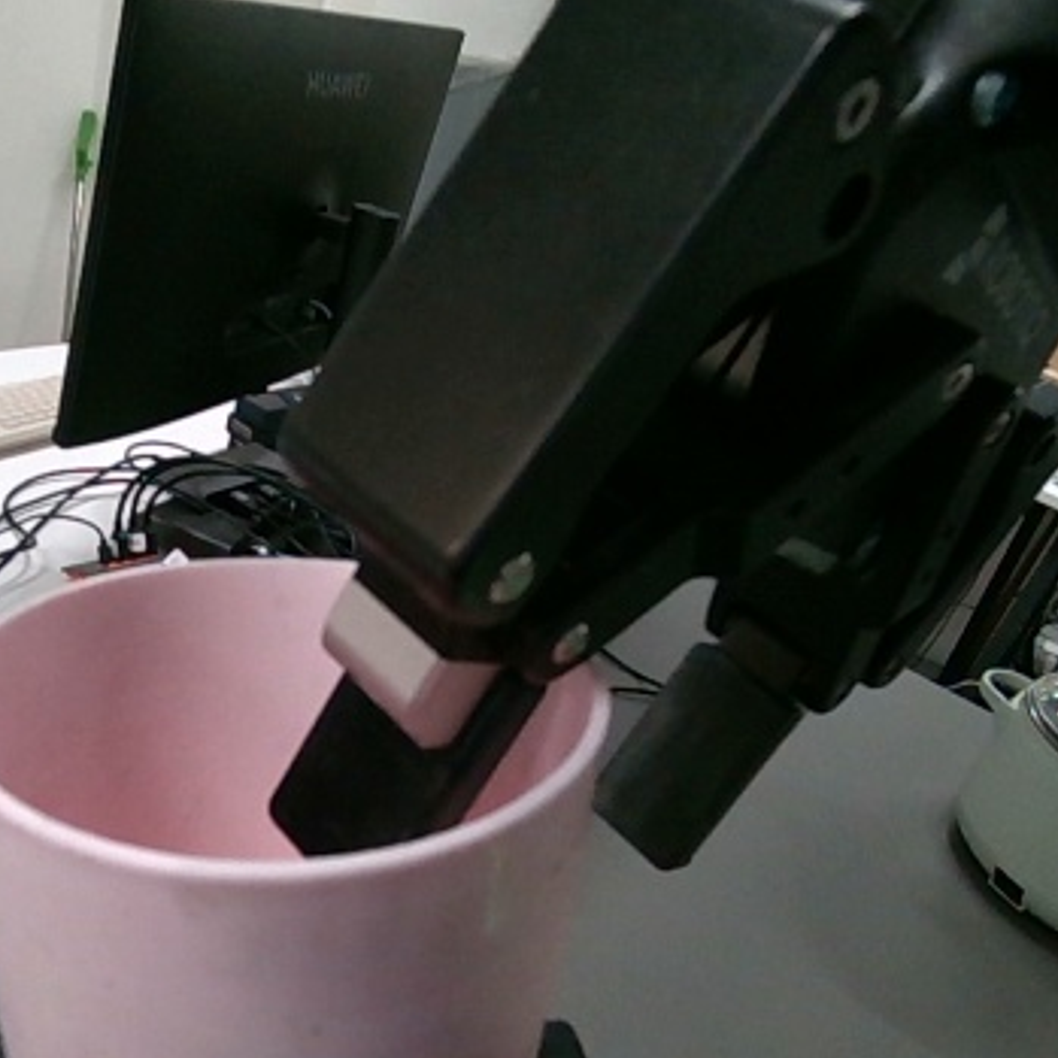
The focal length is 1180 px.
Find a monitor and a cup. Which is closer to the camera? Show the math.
Monitor: pixel (268, 128), depth ≈ 89.3 cm
Cup: pixel (268, 1044), depth ≈ 9.6 cm
Compare the depths: 9.6 < 89.3
Answer: cup
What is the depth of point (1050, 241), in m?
0.149
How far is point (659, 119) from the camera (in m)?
0.108
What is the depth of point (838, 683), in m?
0.217
